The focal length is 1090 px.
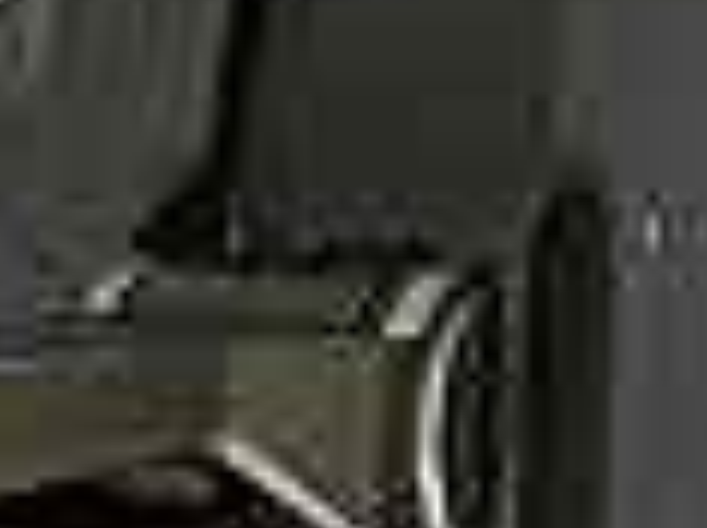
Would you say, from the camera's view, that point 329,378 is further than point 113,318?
No

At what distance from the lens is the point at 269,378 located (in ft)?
1.159

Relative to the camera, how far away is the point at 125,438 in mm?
313

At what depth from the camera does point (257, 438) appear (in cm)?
35.2

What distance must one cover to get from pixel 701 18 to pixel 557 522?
0.215 m

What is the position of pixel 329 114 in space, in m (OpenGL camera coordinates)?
(-0.012, 0.080, -0.573)

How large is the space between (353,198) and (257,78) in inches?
3.67

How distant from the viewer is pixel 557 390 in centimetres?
43.7

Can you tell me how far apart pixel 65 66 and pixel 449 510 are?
14.43 inches

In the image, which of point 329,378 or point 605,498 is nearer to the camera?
point 329,378

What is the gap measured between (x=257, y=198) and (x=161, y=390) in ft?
0.903

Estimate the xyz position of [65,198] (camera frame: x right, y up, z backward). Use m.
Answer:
(-0.158, 0.038, -0.621)

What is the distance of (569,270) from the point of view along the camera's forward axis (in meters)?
0.443

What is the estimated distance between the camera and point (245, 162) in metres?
0.587

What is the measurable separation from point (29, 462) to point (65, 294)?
33.4 centimetres

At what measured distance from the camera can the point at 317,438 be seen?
36.9cm

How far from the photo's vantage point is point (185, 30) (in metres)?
0.589

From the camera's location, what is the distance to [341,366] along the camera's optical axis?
373 millimetres

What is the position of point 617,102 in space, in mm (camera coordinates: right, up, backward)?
(113, 69, -450)

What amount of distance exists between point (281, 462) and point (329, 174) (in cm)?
23.6
